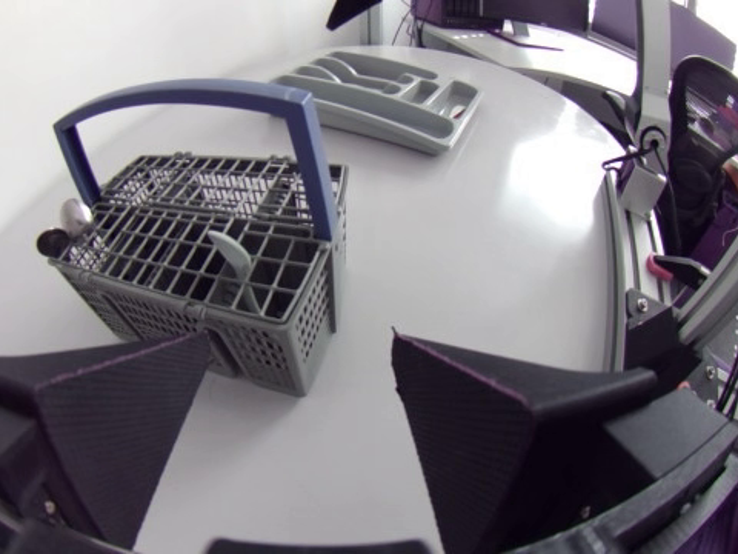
<question>What is the direct line distance between pixel (294, 50) and pixel (152, 520) in cm? Just the number.</question>
<answer>122.1</answer>
<question>How far do you reckon pixel (249, 82) is from pixel (263, 373) in cm? Just the number.</question>
<answer>18.8</answer>
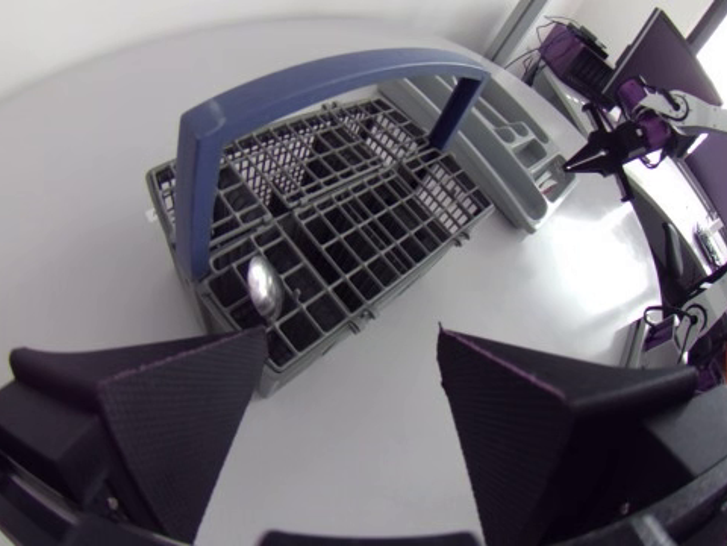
<question>What is the direct line distance between the spoon bowl at (262, 284) and the basket at (353, 197) in cm? Just the number.</question>
<answer>9.6</answer>
<question>How far do you reckon pixel (388, 167) is from pixel (489, 366) in cm? Just the number.</question>
<answer>19.4</answer>
